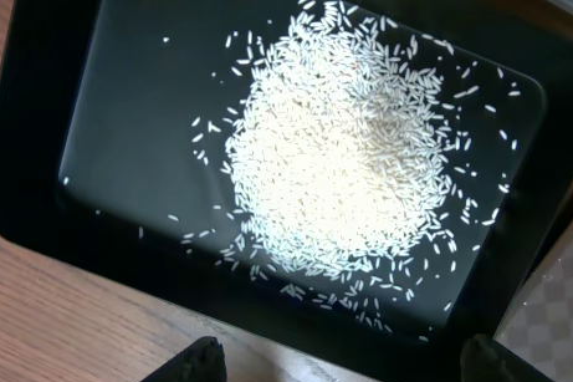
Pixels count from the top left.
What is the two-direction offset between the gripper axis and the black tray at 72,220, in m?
You'd move 0.158 m left and 0.036 m down.
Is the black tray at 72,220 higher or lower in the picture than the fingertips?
In the picture, the black tray at 72,220 appears higher than the fingertips.
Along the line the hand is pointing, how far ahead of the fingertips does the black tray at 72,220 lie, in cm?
Approx. 14.1 cm.
